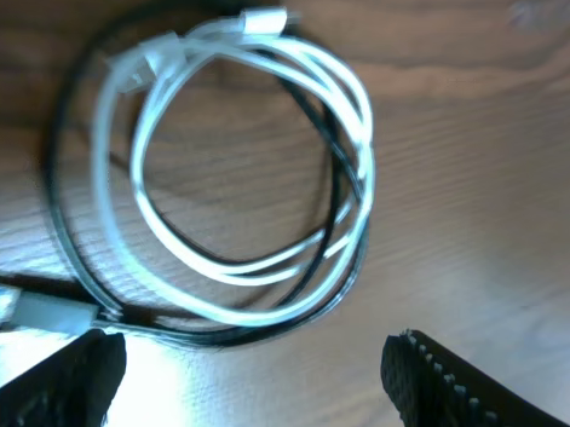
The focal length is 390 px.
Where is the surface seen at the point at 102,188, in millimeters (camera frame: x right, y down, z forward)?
(-67, -9, 138)

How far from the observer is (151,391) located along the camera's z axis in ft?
0.56

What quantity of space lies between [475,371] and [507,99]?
0.708 feet

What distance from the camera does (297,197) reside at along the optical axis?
0.18m

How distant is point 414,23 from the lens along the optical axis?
0.631 ft

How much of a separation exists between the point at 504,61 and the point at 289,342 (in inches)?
7.79

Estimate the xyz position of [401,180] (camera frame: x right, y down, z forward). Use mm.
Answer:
(61, -17, 214)

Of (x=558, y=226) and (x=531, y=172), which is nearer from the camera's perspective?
(x=531, y=172)

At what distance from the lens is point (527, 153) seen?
26.5 cm

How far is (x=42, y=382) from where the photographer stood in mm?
65

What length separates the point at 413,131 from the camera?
0.21m

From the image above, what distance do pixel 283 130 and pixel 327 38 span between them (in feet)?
0.14

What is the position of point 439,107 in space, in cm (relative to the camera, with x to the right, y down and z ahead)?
(8.2, -5.7, 21.5)

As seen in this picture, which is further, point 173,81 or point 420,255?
point 420,255

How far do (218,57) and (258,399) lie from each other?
166mm

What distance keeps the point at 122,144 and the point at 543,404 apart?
0.44m

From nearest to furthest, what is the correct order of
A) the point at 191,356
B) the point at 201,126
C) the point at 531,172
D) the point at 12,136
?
the point at 12,136, the point at 201,126, the point at 191,356, the point at 531,172

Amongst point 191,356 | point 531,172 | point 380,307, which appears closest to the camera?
point 191,356

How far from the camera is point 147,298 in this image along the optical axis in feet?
0.52

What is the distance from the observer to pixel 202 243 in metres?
0.16

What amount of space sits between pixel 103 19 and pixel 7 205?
0.07 m

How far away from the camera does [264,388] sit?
0.663 feet
